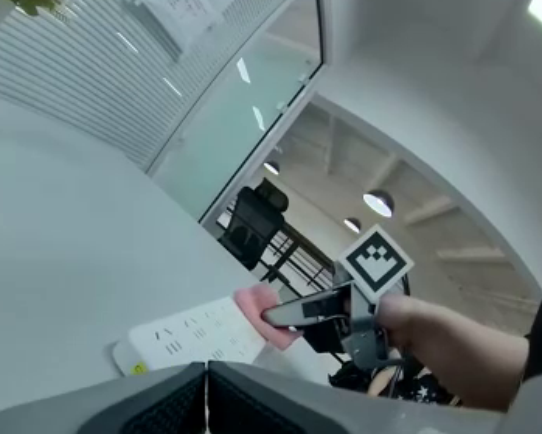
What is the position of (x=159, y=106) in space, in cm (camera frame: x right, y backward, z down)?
(-50.7, -99.2, -54.7)

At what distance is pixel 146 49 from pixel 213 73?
0.457 m

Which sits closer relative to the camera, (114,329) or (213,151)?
(114,329)

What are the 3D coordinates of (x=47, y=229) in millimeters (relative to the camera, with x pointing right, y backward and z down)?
(-245, -185, 7)

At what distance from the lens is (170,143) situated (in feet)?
3.934

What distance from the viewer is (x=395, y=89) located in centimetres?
221.5

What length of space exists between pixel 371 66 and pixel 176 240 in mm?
2817

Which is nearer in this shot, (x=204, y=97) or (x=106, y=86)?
(x=106, y=86)

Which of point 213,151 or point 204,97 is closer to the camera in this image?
point 204,97

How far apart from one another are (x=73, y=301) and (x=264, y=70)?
2.431 meters

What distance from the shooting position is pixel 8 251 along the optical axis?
4.77 inches

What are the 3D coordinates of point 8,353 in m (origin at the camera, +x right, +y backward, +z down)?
(-0.153, -0.068, 0.080)

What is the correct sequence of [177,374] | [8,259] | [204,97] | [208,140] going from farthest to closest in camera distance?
[208,140] > [204,97] > [8,259] > [177,374]

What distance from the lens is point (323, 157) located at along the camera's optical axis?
4672 millimetres

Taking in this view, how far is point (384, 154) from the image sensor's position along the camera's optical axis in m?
3.809

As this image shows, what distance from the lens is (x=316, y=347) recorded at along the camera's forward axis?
1.010ft

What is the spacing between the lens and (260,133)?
7.055 ft

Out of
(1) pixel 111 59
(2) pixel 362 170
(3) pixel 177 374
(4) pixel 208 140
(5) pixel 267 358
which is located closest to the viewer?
(3) pixel 177 374

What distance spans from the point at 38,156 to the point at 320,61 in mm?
2595

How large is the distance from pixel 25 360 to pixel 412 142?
2570 mm

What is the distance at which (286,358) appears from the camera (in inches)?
14.37

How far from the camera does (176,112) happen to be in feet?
3.656

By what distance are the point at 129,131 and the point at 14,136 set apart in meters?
0.689
